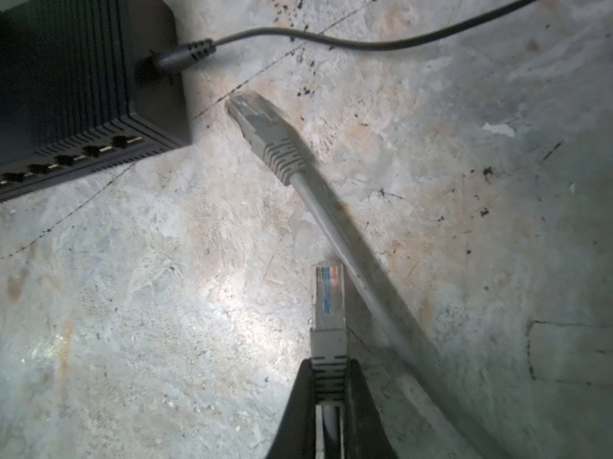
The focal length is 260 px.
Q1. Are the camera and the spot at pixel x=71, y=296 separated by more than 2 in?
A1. Yep

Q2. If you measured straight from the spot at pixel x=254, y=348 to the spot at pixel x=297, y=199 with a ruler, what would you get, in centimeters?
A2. That's roughly 6 cm.

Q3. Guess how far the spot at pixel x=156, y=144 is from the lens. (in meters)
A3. Maybe 0.12 m.

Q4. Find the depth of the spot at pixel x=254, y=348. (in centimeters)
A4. Depth: 11 cm.

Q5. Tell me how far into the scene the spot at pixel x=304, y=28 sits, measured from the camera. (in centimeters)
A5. About 12 cm.

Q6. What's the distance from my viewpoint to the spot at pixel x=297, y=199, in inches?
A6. Depth: 4 in.

